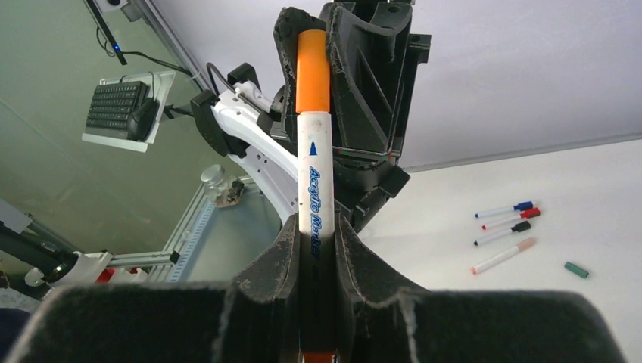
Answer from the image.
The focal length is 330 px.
Would the orange pen cap located at 313,76 need a longer hook than the loose green cap located at 577,269 to pull it in to the camera?
Answer:
no
If the orange pen cap located at 313,76 were put where the loose green cap located at 577,269 is and the loose green cap located at 577,269 where the orange pen cap located at 313,76 is, would the loose green cap located at 577,269 be moving away from the camera?
Answer:
no
Poking the loose green cap located at 577,269 so it drifts away from the orange pen cap located at 313,76: left or right side, as the camera sees it?
Answer:
left
To separate the loose green cap located at 577,269 from the orange pen cap located at 313,76 by inserting the gripper between them, on which side of the loose green cap located at 577,269 does it enter in the image, left or right?
Answer:
left
